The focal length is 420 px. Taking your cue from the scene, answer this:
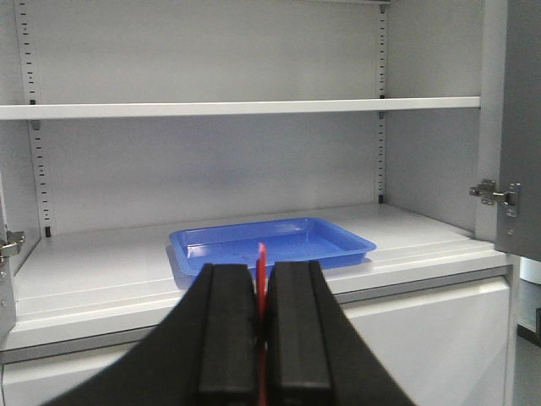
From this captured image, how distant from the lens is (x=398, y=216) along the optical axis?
102.9 cm

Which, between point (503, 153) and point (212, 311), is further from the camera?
point (503, 153)

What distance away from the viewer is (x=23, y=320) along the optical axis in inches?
21.68

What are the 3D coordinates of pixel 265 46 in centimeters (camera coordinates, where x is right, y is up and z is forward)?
(1.2, 33.7, 101.9)

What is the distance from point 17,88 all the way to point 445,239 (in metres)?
0.895

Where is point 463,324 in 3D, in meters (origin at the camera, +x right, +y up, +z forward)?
(0.362, -0.249, 0.746)

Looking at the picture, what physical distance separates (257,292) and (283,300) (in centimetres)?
1.3

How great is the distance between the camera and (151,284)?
64.9 cm

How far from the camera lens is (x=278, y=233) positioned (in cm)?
87.5

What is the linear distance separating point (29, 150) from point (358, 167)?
799 mm

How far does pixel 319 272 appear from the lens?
4.25 inches

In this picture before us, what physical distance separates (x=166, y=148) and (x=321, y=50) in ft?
1.523

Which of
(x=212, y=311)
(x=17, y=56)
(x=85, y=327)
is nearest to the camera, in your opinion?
(x=212, y=311)

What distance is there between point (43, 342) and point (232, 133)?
62.3 cm

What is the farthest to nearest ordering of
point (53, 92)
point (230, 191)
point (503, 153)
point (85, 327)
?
point (230, 191) > point (53, 92) > point (503, 153) > point (85, 327)

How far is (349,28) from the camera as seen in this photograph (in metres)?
1.075

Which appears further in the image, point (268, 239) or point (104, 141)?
point (104, 141)

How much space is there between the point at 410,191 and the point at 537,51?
1.521 feet

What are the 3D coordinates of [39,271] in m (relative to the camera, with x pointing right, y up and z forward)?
(-0.376, -0.149, 0.713)

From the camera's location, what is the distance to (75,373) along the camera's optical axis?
555 mm

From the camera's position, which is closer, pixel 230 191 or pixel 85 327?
pixel 85 327

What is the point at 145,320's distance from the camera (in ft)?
1.885

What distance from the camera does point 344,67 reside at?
1.088 metres
